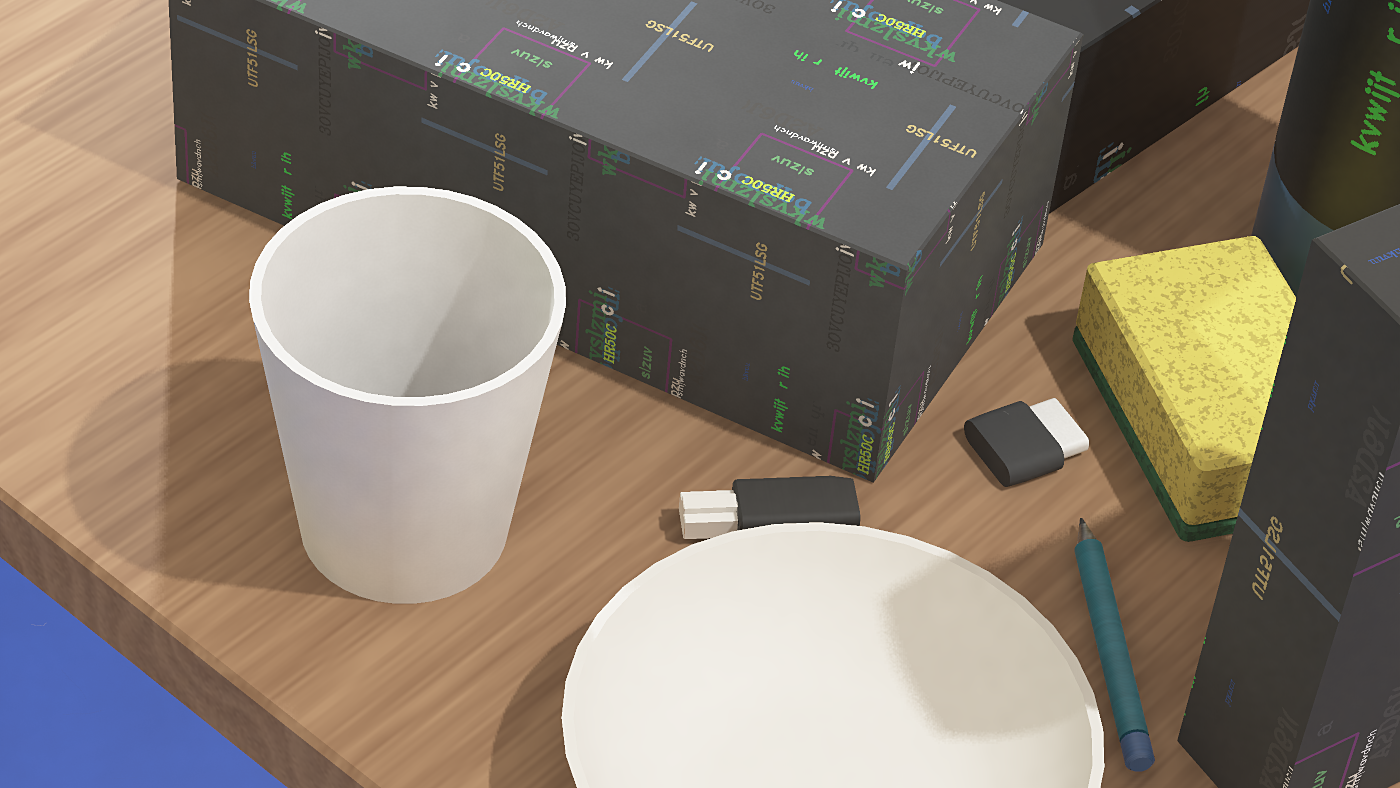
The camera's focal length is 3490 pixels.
The vector from the cup near (406, 333) to the plug near (769, 505) has a length of 11.0 cm.
Measured point to point, point (136, 73) and the sponge near (1188, 368) are 34.3 cm apart.
A straight line from point (601, 105) to point (253, 335) would be 12.8 cm long.
From point (926, 300) to point (312, 61) it is 18.8 cm.
Seen from the camera, the sponge near (1188, 368) lies at a depth of 98.1 cm.
The distance between the camera and the cup near (406, 333) comes out to 95.2 cm.
